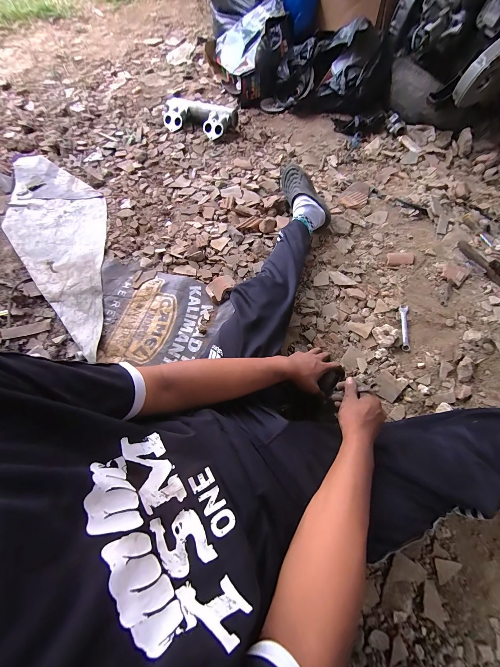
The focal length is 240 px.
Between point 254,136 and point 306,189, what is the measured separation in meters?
0.56

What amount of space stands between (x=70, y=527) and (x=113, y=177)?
4.191 feet

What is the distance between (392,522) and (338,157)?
1.35 m

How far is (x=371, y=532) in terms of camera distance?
343mm

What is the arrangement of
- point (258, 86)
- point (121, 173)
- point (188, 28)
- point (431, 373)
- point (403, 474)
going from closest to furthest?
point (403, 474) < point (431, 373) < point (121, 173) < point (258, 86) < point (188, 28)

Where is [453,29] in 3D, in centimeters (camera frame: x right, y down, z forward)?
(78.9, -117.8, 92.0)

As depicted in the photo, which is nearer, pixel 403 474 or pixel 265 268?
pixel 403 474

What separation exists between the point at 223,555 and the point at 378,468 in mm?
295

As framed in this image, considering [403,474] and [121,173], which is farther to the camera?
[121,173]

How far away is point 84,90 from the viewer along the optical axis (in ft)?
4.19

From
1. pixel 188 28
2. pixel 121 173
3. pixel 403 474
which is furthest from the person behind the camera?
pixel 188 28

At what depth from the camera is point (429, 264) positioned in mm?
830

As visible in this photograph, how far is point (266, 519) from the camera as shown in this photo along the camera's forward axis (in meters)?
0.31

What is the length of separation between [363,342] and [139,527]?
2.253ft

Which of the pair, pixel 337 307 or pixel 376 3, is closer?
pixel 337 307

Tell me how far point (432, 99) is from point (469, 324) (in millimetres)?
1009

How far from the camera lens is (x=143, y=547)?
0.20 meters

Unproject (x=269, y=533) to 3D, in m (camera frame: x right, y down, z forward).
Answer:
(0.025, 0.253, 0.301)

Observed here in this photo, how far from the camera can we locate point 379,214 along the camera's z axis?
0.94 metres

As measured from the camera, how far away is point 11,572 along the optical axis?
0.13m

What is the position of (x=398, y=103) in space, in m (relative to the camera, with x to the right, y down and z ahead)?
(0.703, -1.086, 1.123)

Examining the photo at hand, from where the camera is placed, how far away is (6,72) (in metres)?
1.29

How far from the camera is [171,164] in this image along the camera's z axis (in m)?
1.07
